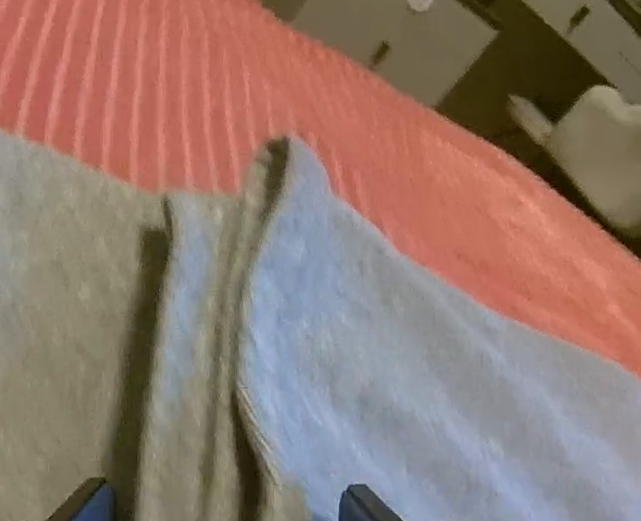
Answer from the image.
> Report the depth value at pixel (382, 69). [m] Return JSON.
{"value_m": 1.44}
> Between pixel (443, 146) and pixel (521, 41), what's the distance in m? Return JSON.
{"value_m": 1.13}
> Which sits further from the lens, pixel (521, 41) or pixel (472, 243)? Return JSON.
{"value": "pixel (521, 41)"}
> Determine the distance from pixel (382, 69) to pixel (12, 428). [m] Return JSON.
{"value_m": 1.39}
